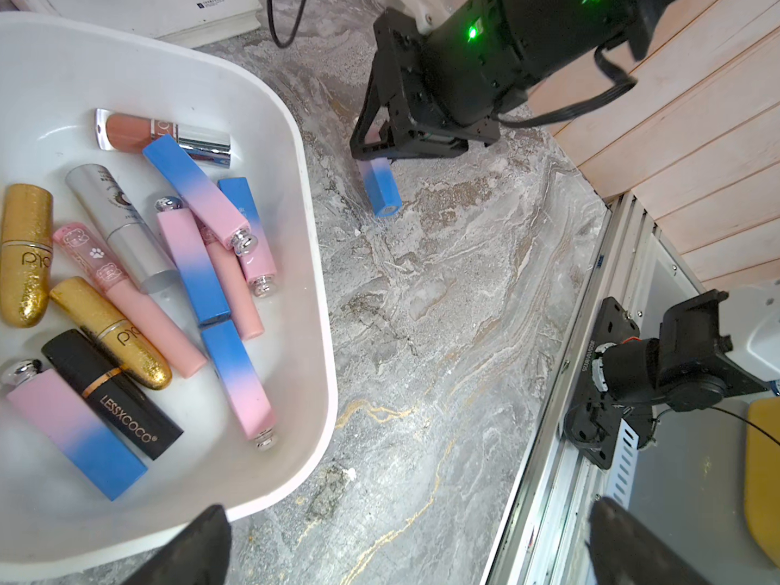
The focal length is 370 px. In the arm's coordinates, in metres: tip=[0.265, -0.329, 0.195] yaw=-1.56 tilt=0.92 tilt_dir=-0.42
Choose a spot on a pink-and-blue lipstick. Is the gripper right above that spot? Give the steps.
Pink-and-blue lipstick: at (383, 194)
Where the gripper would land: (305, 481)
Gap right in the picture ~ 0.056 m
Gap up in the picture ~ 0.205 m
Picture right, in the arm's axes = (cos(yaw), sin(yaw)) = (cos(-1.56), sin(-1.56)) = (0.011, -1.000)
Picture up, in the arm's axes = (-sin(yaw), cos(yaw)) = (1.000, 0.011)
Move = gap right * picture right + gap up * picture up = 0.056 * (0.011, -1.000) + 0.205 * (1.000, 0.011) = (0.206, -0.054) m
New position = tip + move = (0.265, -0.329) + (0.206, -0.054) = (0.471, -0.383) m
Length of the move = sqrt(0.206**2 + (-0.054)**2) = 0.213 m
Lined up (within 0.02 m)? 0.213 >= 0.02, so no
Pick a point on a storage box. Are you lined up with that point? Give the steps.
Storage box: at (318, 335)
Where the gripper would land: (305, 481)
Gap right in the picture ~ 0.002 m
Gap up in the picture ~ 0.074 m
Picture right, in the arm's axes = (cos(yaw), sin(yaw)) = (cos(-1.56), sin(-1.56)) = (0.011, -1.000)
Picture up, in the arm's axes = (-sin(yaw), cos(yaw)) = (1.000, 0.011)
Move = gap right * picture right + gap up * picture up = 0.002 * (0.011, -1.000) + 0.074 * (1.000, 0.011) = (0.074, -0.001) m
New position = tip + move = (0.265, -0.329) + (0.074, -0.001) = (0.339, -0.330) m
Length of the move = sqrt(0.074**2 + (-0.001)**2) = 0.074 m
Lined up (within 0.02 m)? 0.074 >= 0.02, so no
